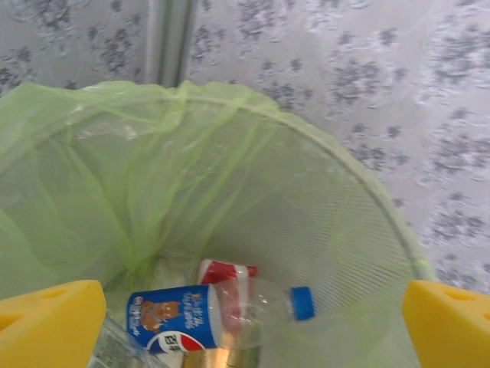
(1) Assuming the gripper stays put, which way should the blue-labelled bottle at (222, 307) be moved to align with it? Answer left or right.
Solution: right
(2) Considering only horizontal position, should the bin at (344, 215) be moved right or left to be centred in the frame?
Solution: left
